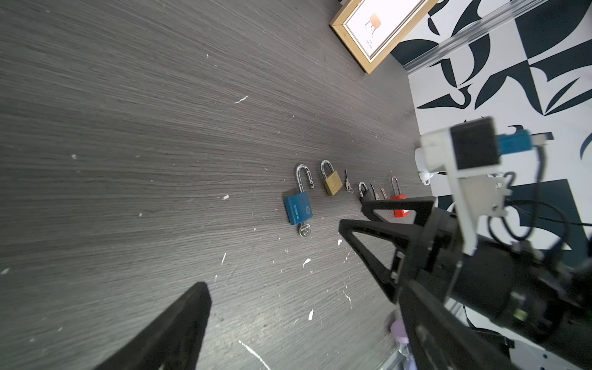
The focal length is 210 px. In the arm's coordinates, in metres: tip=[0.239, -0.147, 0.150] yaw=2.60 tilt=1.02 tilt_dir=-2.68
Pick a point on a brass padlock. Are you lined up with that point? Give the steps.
Brass padlock: pixel (331, 181)
Going straight down, the gripper lands at: (202, 276)
Gap right in the picture ~ 0.177 m
Gap up in the picture ~ 0.121 m
Picture right, in the arm's axes = (cos(yaw), sin(yaw)) = (cos(2.60), sin(2.60)) = (-0.857, 0.516)
Picture up, in the arm's axes = (-sin(yaw), cos(yaw)) = (-0.516, -0.857)
Move = gap right * picture right + gap up * picture up = 0.177 * (-0.857, 0.516) + 0.121 * (-0.516, -0.857) = (-0.214, -0.012) m
New position = tip + move = (0.239, -0.147) + (-0.214, -0.012) = (0.025, -0.159) m
Distance to move = sqrt((-0.214)**2 + (-0.012)**2) = 0.214 m
Lined up (within 0.02 m)? 0.214 >= 0.02, so no
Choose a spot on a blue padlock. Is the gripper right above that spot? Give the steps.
Blue padlock: pixel (297, 203)
Going straight down, the gripper lands at: (202, 276)
Gap right in the picture ~ 0.101 m
Gap up in the picture ~ 0.076 m
Picture right, in the arm's axes = (cos(yaw), sin(yaw)) = (cos(2.60), sin(2.60)) = (-0.857, 0.516)
Picture up, in the arm's axes = (-sin(yaw), cos(yaw)) = (-0.516, -0.857)
Move = gap right * picture right + gap up * picture up = 0.101 * (-0.857, 0.516) + 0.076 * (-0.516, -0.857) = (-0.126, -0.013) m
New position = tip + move = (0.239, -0.147) + (-0.126, -0.013) = (0.113, -0.160) m
Distance to move = sqrt((-0.126)**2 + (-0.013)**2) = 0.127 m
Lined up (within 0.02 m)? 0.127 >= 0.02, so no
